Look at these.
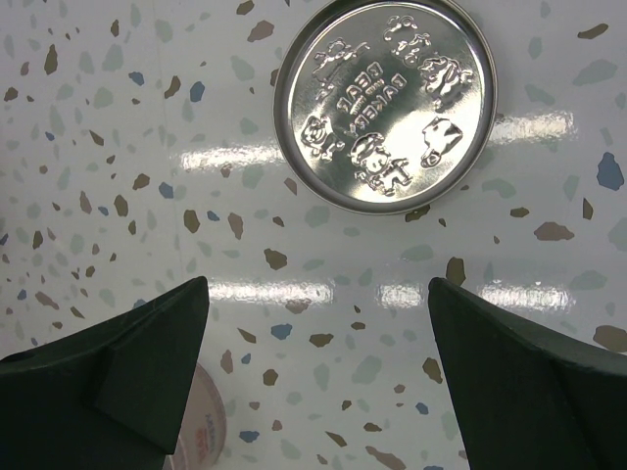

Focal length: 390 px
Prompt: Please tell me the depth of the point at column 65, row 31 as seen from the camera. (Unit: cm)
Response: 31.7

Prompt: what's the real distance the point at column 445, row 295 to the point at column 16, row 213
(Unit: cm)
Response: 41.4

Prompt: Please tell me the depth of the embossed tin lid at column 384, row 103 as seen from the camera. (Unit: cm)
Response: 24.6

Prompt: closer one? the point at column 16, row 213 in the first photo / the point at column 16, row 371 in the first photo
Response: point at column 16, row 371 in the first photo

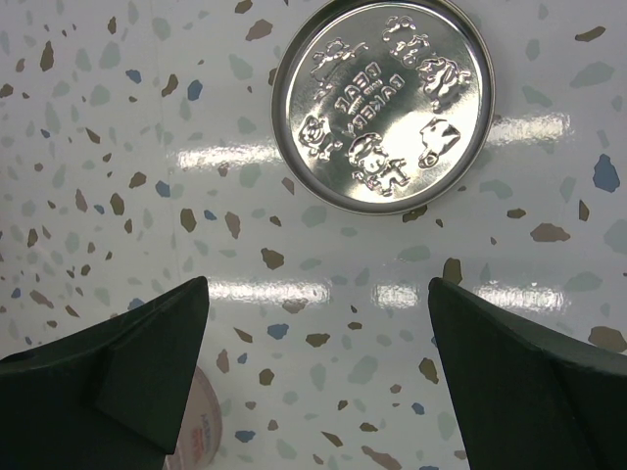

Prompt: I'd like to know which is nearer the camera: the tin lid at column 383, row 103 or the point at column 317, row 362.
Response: tin lid at column 383, row 103

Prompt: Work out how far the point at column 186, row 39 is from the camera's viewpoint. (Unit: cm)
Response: 28.3

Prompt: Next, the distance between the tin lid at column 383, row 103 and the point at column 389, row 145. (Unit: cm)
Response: 2.7

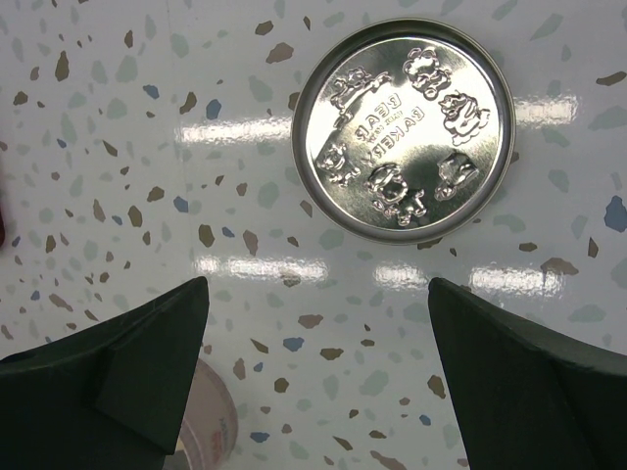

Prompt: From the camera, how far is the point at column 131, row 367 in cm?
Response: 8.9

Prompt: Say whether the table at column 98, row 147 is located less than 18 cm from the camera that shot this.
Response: no

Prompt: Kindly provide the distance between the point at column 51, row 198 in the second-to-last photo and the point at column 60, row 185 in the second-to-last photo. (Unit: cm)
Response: 1.8

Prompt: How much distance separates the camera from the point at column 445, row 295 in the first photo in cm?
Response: 13.0

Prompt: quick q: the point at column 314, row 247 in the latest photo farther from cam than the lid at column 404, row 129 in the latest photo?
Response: yes

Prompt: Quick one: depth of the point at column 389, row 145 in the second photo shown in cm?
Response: 24.8

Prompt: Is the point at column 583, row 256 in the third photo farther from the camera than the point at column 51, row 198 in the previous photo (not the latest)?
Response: no

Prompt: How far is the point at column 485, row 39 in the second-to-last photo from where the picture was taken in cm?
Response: 22.6

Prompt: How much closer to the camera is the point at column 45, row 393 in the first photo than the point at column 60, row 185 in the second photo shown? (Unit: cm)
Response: 27.9

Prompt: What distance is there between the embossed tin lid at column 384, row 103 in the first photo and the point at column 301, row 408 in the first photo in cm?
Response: 23.4

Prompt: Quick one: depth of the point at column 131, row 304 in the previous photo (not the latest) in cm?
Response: 33.7

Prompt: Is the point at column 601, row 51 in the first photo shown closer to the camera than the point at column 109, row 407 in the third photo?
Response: no

